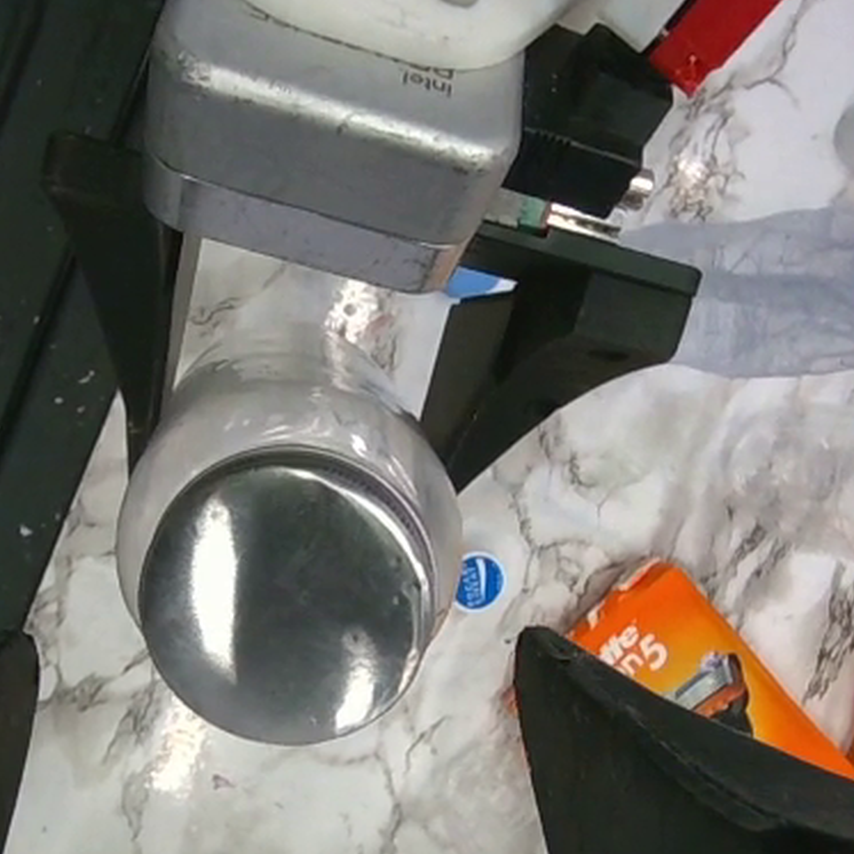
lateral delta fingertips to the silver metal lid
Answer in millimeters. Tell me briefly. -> 2 mm to the right to line up with the silver metal lid.
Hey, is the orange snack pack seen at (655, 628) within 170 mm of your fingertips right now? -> No
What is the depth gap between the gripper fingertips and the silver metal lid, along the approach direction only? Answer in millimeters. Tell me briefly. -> About 13 mm, forward only.
